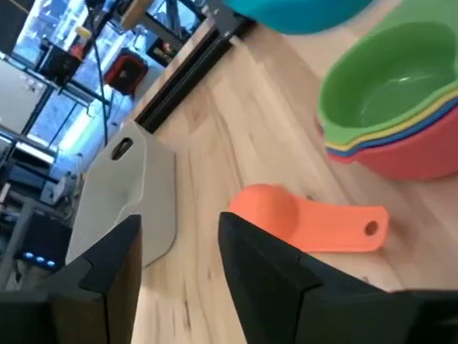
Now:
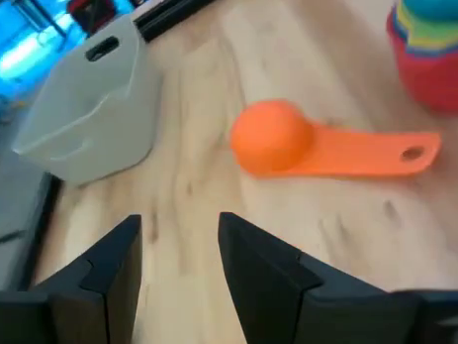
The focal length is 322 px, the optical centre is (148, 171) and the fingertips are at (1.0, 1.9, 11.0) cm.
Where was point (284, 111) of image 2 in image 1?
[271, 185]
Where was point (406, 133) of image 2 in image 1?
[364, 208]
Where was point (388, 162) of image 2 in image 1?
[355, 237]
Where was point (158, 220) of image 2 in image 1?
[189, 306]
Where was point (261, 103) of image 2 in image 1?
[255, 180]
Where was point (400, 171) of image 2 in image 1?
[366, 245]
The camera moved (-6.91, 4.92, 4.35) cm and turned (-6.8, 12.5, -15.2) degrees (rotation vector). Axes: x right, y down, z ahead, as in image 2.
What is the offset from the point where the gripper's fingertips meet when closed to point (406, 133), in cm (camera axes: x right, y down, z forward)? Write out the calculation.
Match in image 1: (364, 208)
Lens distortion: small
Corrected for the turn = (364, 208) rotated by (6.8, -12.5, 15.2) degrees = (262, 208)
Shift in x = 262 - 406 = -144 px
Pixels from centre = 262 - 148 = 114 px
Depth = (focal length × move right - pixels from centre × move ahead) / shift = (322 × (-6.91) - 114 × 4.35) / (-144) = (-2225.02 - 495.9) / (-144) = -2720.92 / (-144) = 18.9 cm
Right of the camera ≈ 15.3 cm
Down from the camera ≈ -2.3 cm
Offset = (right, down, depth) - fingertips = (15.3, -2.3, 18.9) - (1.0, 1.9, 11.0) = (14.3, -4.2, 7.9) cm
Is that point where the fingertips would close? no
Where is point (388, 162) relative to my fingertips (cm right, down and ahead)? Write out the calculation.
Match in image 1: (355, 237)
Lens distortion: small
Corrected for the turn = (355, 237) rotated by (6.8, -12.5, 15.2) degrees = (248, 231)
Shift in x = 248 - 388 = -140 px
Pixels from centre = 248 - 148 = 100 px
Depth = (focal length × move right - pixels from centre × move ahead) / shift = (322 × (-6.91) - 100 × 4.35) / (-140) = (-2225.02 - 435) / (-140) = -2660.02 / (-140) = 19.0 cm
Right of the camera ≈ 14.3 cm
Down from the camera ≈ -0.6 cm
Offset = (right, down, depth) - fingertips = (14.3, -0.6, 19.0) - (1.0, 1.9, 11.0) = (13.3, -2.5, 8.0) cm
Is that point where the fingertips would close? no
